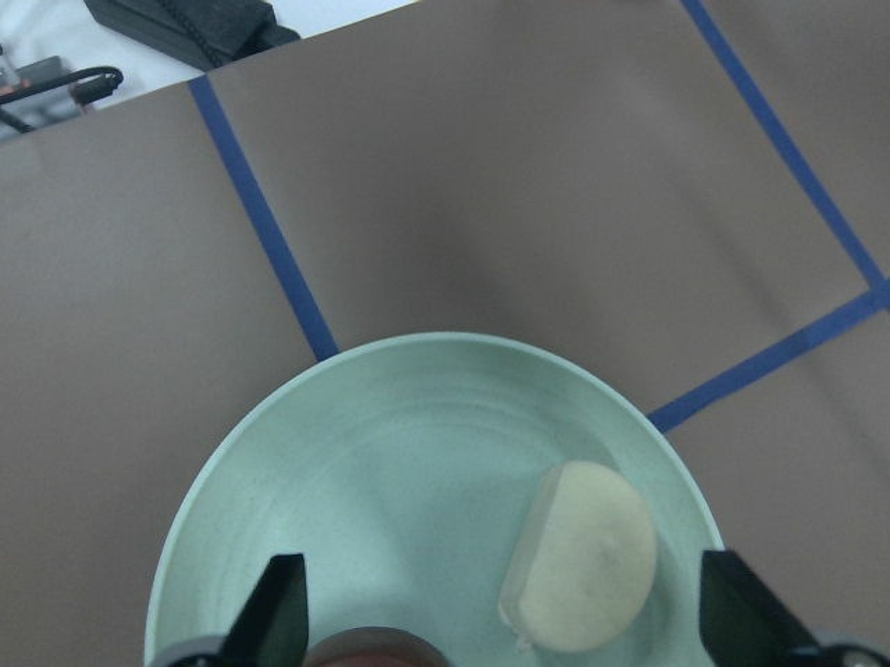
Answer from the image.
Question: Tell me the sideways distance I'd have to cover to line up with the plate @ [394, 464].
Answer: 3.4 centimeters to the left

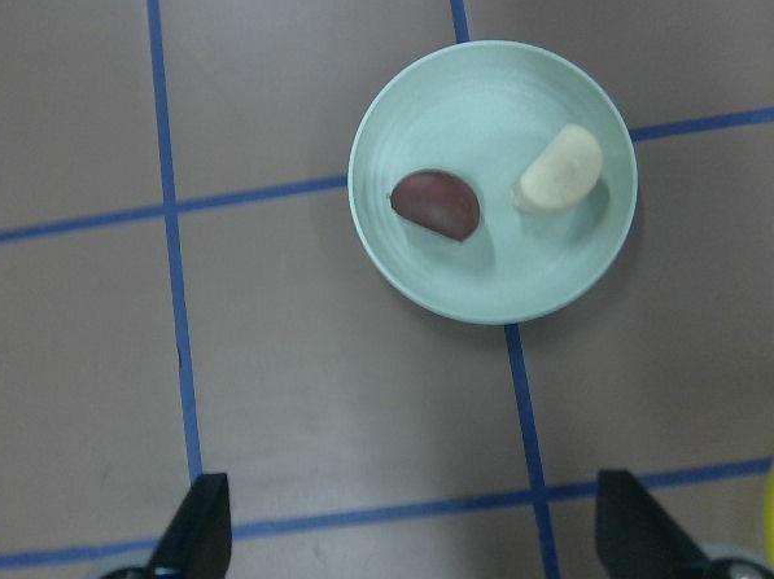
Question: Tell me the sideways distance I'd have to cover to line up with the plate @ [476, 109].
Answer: 7.2 centimeters to the right

